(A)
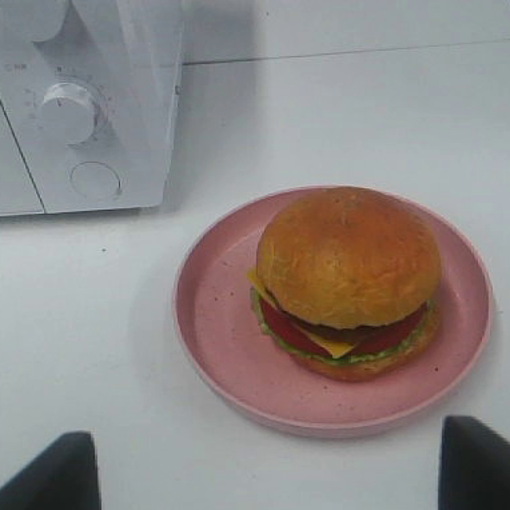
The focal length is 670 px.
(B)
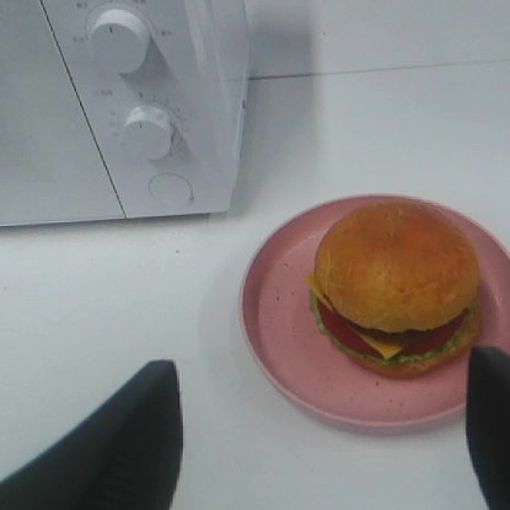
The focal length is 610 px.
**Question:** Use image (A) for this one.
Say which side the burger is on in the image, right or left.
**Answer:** right

